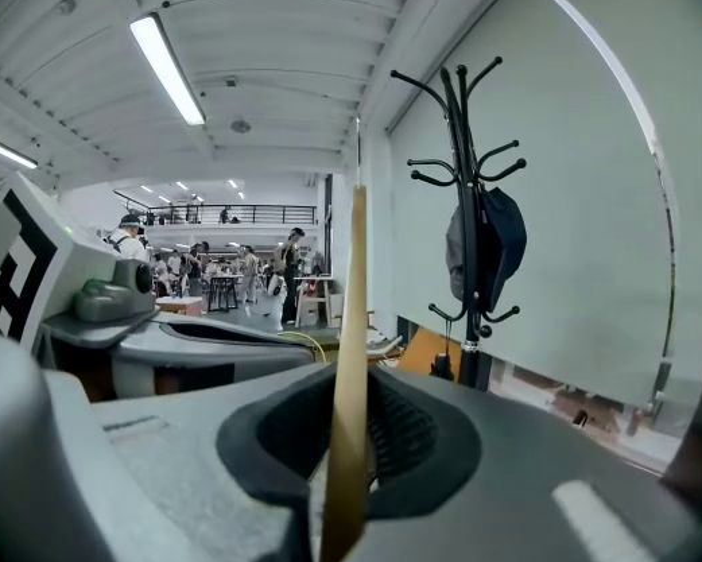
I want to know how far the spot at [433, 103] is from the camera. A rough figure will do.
I'd estimate 108 cm.

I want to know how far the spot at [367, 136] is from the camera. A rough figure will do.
I'd estimate 183 cm.

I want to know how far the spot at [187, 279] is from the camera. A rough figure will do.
I'd estimate 335 cm.

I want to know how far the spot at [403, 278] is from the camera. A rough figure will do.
I'd estimate 171 cm.

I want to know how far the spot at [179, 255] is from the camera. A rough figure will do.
I'd estimate 324 cm.

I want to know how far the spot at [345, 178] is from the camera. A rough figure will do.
I'd estimate 276 cm.

